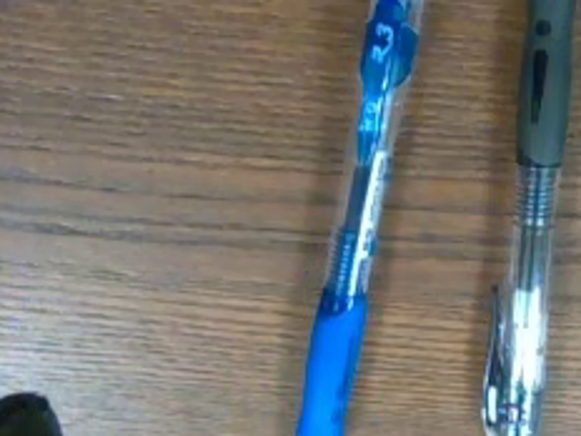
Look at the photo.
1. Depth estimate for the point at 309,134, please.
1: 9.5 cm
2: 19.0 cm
2
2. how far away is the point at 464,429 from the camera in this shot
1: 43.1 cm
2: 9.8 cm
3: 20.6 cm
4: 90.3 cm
3
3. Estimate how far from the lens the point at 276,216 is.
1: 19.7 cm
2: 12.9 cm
1
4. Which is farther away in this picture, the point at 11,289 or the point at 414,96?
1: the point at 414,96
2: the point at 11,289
2
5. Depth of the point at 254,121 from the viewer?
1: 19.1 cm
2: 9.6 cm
1
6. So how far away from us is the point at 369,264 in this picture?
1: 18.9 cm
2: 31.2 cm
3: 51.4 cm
1
